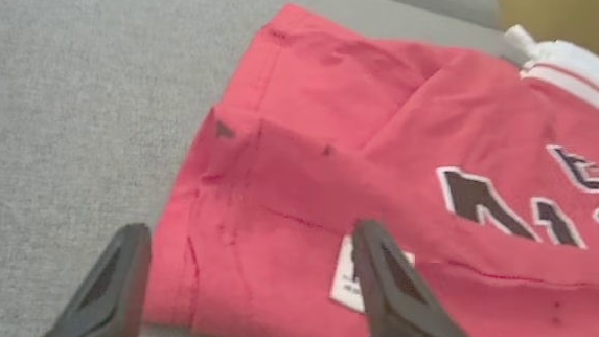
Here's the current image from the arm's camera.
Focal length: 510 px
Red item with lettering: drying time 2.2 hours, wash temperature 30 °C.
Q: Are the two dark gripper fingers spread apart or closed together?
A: Spread apart
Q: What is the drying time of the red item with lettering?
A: Its drying time is 2.2 hours.
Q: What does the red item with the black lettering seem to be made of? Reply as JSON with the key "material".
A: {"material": "fabric"}
Q: Looking at this photo, is the point at (477, 2) or the point at (330, 179) farther from where the picture was taken? Answer in a sentence.
A: Comparing the point at (330, 179) and the point at (477, 2), the more distant object is the point at (477, 2).
Q: Is the point at (69, 241) further back in the scene than the garment located at (498, 234)?
A: No.
Q: Answer this for the image: the point at (31, 283) closer to the camera than the point at (290, 10)?
A: Yes.
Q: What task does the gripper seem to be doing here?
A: It seems to be handling or folding a red piece of clothing.
Q: how far is the garment located at (498, 234) from the point at (31, 283) in real life
Answer in a sentence.
A: The actual distance between the point at (31, 283) and the garment located at (498, 234) is close to 17.7 centimeters.
